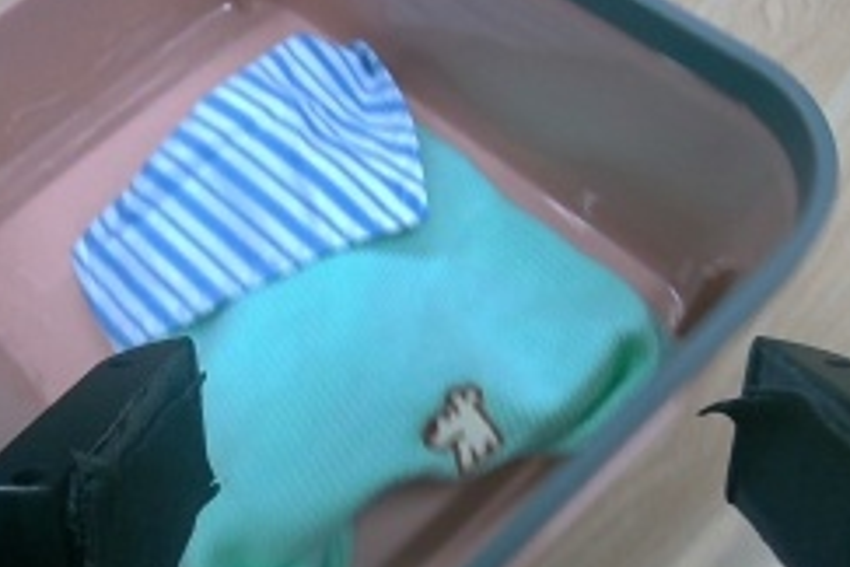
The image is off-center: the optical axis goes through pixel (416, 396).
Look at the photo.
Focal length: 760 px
(1) camera frame is x right, y down, z forward. where is the mint green sock, in centimetres?
Solution: [0.8, -1.2, 21.3]
